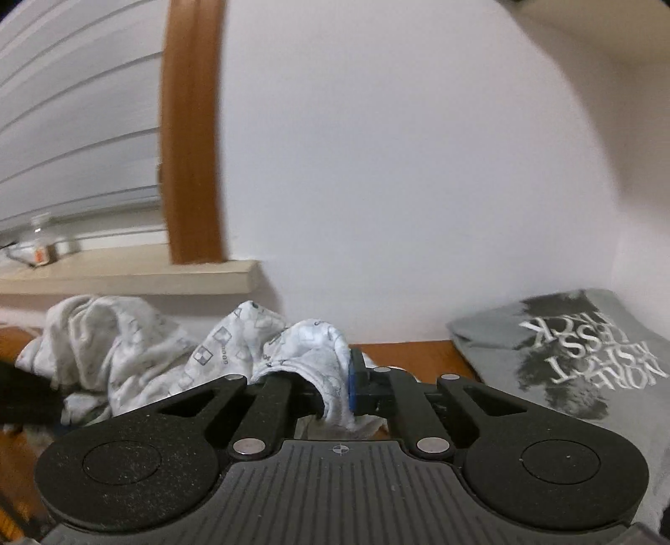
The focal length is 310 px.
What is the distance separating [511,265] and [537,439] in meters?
0.374

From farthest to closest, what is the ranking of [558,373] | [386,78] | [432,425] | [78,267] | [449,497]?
[78,267], [386,78], [558,373], [432,425], [449,497]

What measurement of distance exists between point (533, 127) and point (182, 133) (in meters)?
0.425

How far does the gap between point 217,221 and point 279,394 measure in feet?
0.961

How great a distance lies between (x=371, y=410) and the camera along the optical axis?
91mm

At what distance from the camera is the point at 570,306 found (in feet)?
1.116

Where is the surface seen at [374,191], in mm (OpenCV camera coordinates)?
(35, -98, 335)

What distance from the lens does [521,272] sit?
378mm

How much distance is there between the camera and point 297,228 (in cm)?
34.6

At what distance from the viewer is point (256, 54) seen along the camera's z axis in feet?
0.883

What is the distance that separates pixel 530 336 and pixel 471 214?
161mm

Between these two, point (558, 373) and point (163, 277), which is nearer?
point (558, 373)

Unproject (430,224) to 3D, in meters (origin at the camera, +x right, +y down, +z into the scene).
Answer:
(0.102, -0.064, 0.352)

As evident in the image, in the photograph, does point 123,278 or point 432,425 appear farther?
point 123,278

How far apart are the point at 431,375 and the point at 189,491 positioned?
1.080 feet

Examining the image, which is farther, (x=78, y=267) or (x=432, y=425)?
(x=78, y=267)

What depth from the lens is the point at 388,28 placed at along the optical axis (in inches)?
10.43

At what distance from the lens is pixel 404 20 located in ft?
0.856

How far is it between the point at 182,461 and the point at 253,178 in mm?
319

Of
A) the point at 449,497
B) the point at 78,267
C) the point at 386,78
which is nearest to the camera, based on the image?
the point at 449,497

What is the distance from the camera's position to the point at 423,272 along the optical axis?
1.220 feet

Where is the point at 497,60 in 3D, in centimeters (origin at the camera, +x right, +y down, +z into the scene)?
(18.9, -26.9, 27.8)

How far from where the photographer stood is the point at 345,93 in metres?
0.294
